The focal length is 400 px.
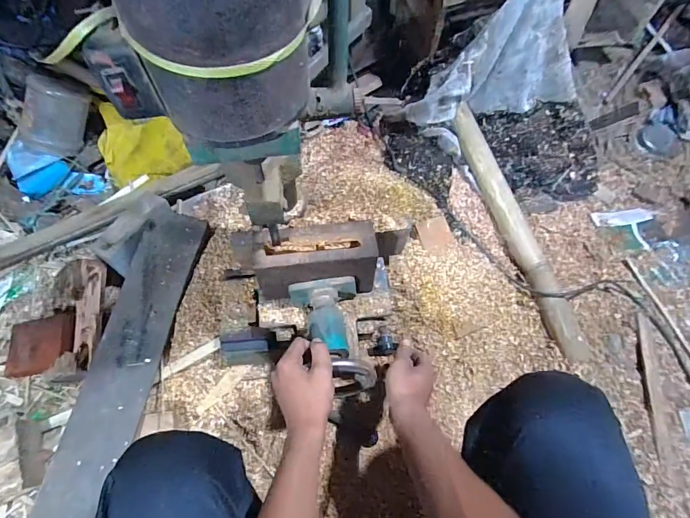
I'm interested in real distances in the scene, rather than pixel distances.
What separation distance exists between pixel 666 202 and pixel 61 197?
148.9 centimetres

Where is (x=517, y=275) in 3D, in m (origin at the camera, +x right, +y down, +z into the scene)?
(0.353, 0.034, 0.857)

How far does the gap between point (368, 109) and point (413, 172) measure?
0.745ft

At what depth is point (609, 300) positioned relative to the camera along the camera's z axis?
87.1cm

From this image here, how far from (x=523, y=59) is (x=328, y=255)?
2.028 feet

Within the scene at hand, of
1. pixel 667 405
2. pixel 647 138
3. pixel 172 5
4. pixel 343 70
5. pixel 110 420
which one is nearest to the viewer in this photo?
pixel 172 5

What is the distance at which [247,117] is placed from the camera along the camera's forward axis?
284mm

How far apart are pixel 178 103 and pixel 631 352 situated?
0.915 meters

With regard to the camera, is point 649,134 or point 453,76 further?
point 649,134

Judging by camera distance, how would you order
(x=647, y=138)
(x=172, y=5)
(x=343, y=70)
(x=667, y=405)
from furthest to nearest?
1. (x=647, y=138)
2. (x=667, y=405)
3. (x=343, y=70)
4. (x=172, y=5)

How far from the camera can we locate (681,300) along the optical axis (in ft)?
2.898

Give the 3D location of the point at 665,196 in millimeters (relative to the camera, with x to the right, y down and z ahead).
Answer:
(758, -150, 1019)

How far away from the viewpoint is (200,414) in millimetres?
732

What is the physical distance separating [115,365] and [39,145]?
26.13 inches

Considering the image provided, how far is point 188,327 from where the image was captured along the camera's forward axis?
0.742m

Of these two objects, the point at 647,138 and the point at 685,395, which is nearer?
the point at 685,395

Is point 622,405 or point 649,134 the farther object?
point 649,134

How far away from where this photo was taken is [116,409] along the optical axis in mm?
675

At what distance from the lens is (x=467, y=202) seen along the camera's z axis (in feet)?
3.018

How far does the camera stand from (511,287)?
33.41 inches

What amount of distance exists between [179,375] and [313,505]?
0.459m

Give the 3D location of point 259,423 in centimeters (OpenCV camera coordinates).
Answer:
(-16.5, 31.3, 74.1)

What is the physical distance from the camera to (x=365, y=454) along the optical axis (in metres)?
0.717
